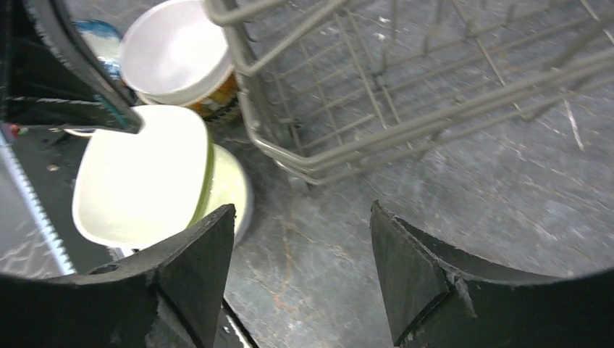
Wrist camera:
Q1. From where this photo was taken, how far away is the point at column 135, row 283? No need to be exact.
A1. About 6 cm.

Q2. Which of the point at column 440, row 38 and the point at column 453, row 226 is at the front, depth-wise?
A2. The point at column 453, row 226.

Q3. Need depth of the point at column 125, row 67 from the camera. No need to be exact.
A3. About 29 cm.

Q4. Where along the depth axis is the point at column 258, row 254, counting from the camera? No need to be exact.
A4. About 33 cm.

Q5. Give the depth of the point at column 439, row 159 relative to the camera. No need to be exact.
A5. About 33 cm.

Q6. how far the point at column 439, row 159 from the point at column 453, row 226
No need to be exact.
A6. About 7 cm.

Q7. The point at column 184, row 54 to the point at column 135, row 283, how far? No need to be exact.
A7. About 33 cm.

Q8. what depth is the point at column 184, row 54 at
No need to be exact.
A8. About 34 cm.

